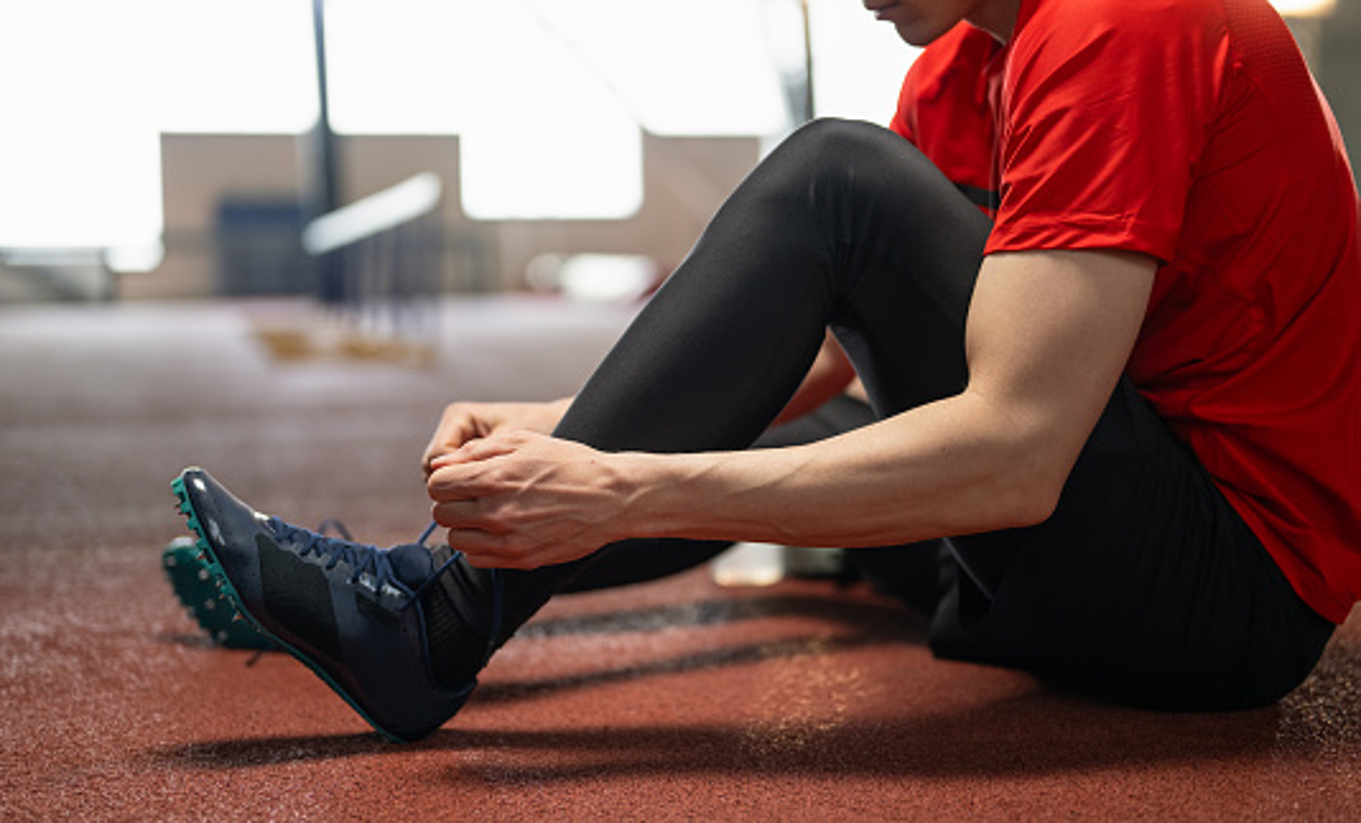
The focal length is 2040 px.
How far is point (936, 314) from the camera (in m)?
1.514
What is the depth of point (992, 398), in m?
1.418
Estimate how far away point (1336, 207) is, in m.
1.482
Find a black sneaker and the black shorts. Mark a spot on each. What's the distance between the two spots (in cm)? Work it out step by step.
Black sneaker: at (330, 607), depth ≈ 154.2 cm
Black shorts: at (1122, 582), depth ≈ 152.7 cm
Offset in the image plane ≈ 59.7 cm
Depth offset = 154.2 − 152.7 = 1.5 cm
Straight-line distance = √(offset in the image plane² + depth offset²) = √(59.7² + 1.5²) = 59.7 cm
